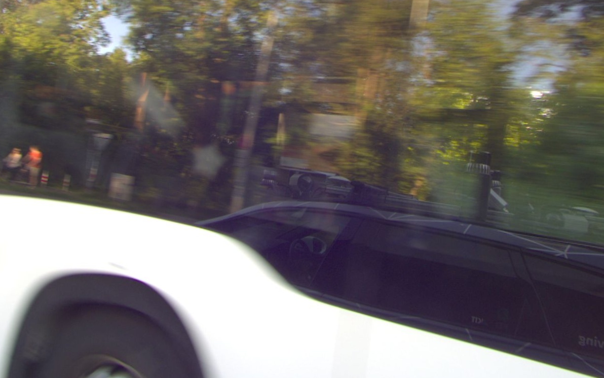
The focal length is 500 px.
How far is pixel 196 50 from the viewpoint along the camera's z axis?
2.27 metres

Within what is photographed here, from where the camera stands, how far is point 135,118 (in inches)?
76.2

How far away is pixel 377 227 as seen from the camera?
3029 mm

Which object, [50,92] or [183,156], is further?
[183,156]

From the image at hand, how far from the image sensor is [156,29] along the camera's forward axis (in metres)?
2.02

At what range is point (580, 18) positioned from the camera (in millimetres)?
1094

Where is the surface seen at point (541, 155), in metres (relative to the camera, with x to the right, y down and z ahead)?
(0.53, -0.07, 1.15)

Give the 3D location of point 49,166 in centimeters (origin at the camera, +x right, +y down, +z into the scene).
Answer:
(-93, -8, 178)

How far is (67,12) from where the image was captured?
6.10 feet

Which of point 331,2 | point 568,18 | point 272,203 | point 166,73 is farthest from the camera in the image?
point 166,73

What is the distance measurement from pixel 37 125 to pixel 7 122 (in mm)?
706

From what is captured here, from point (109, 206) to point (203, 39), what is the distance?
34.2 inches

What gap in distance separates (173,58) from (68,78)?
511 mm

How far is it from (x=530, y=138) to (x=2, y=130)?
2318 mm

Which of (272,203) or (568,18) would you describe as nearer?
(568,18)

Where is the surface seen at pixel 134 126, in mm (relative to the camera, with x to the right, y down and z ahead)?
(-668, -238, 1935)

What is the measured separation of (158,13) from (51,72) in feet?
1.59

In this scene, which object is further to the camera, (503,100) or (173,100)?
(173,100)

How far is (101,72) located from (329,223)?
2200 millimetres

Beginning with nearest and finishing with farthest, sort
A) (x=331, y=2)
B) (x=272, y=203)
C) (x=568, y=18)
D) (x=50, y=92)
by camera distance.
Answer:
(x=568, y=18)
(x=331, y=2)
(x=272, y=203)
(x=50, y=92)

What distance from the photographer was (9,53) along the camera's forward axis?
3015 millimetres

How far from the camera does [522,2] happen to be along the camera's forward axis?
1.14m

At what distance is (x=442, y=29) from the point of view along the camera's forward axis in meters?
1.22
